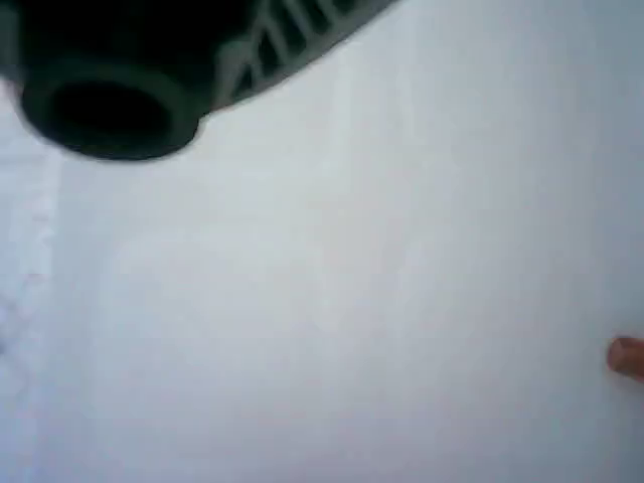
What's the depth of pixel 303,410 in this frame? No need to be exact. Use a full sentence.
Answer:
Seen from the camera, pixel 303,410 lies at a depth of 262 mm.
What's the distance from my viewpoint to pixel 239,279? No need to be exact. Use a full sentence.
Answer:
The distance from the camera to pixel 239,279 is 252 mm.
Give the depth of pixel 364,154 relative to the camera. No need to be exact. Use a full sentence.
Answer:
The range from the camera to pixel 364,154 is 242 mm.
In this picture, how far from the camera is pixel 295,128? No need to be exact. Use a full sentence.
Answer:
The distance between the lens and pixel 295,128 is 240 mm.
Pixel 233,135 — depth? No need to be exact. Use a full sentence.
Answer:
Looking through the camera, pixel 233,135 is about 241 mm away.
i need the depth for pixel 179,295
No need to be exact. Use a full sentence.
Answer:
Along the camera's viewing axis, pixel 179,295 is 250 mm out.
